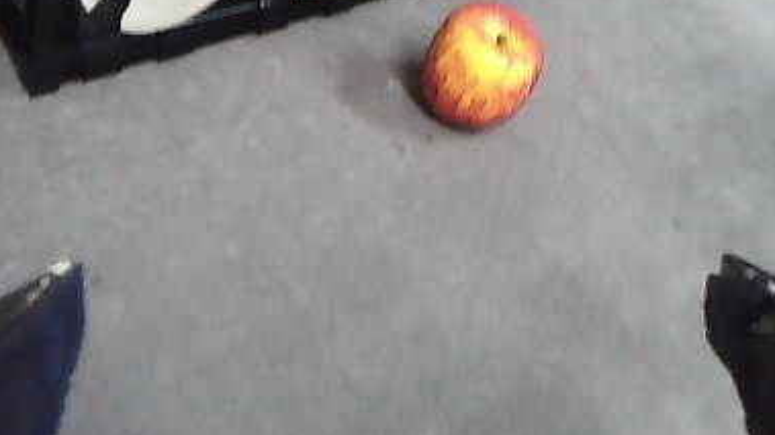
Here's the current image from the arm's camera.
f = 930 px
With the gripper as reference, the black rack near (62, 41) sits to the left.
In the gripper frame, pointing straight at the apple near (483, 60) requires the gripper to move down.
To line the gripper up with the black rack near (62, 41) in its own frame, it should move 18.0cm left and 7.0cm down.
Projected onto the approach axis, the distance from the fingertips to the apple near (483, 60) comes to 41.6cm.
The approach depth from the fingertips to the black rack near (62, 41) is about 36.6cm.
